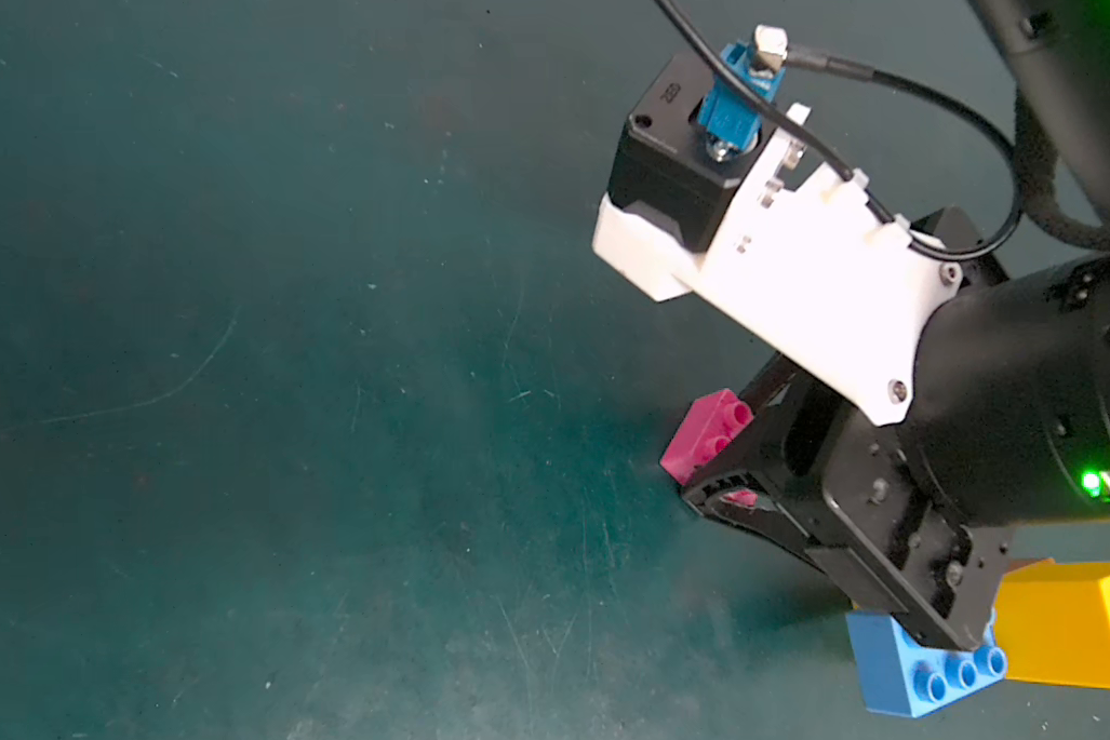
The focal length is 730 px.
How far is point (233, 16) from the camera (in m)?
0.226
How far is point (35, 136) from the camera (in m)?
0.195
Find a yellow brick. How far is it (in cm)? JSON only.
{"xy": [1082, 627], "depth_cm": 22.7}
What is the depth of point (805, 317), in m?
0.172
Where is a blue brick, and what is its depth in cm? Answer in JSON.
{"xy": [909, 676], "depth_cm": 23.0}
